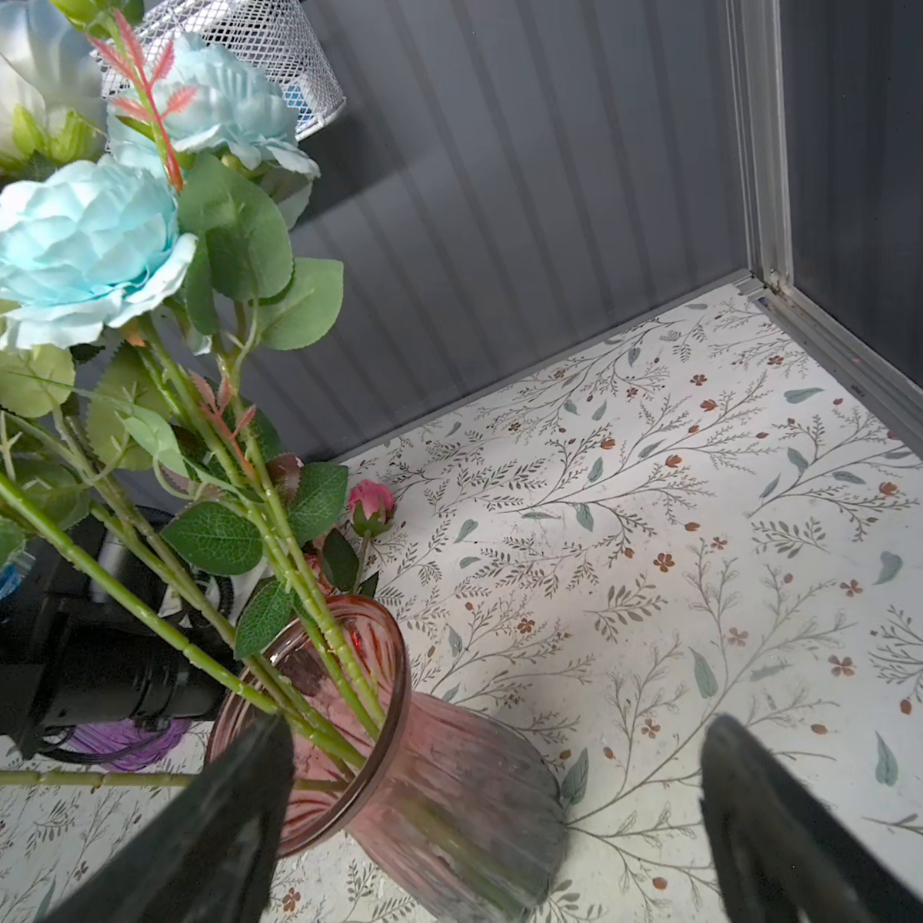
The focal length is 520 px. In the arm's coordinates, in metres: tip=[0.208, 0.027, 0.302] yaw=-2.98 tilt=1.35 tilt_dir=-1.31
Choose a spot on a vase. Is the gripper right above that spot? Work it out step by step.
Vase: at (448, 805)
Going straight down, the gripper lands: below the picture
Offset right in the picture ≈ -0.094 m
Offset up in the picture ≈ 0.047 m
Picture right, in the arm's axes = (cos(yaw), sin(yaw)) = (cos(-2.98), sin(-2.98)) = (-0.987, -0.161)
Picture up, in the arm's axes = (-sin(yaw), cos(yaw)) = (0.161, -0.987)
Move = offset right · picture right + offset up · picture up = -0.094 · (-0.987, -0.161) + 0.047 · (0.161, -0.987) = (0.100, -0.031) m
Target = tip + move = (0.208, 0.027) + (0.100, -0.031) = (0.308, -0.004) m
Distance to move = √(0.100² + (-0.031)²) = 0.105 m
Lined up (within 0.02 m)? 0.105 ≥ 0.02, so no
